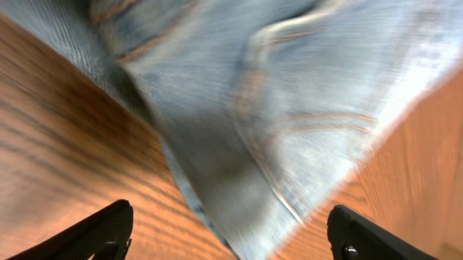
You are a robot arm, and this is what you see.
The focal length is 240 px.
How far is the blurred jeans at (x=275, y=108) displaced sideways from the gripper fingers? Right 1.2 in
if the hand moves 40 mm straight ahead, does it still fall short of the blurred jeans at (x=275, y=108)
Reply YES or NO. YES
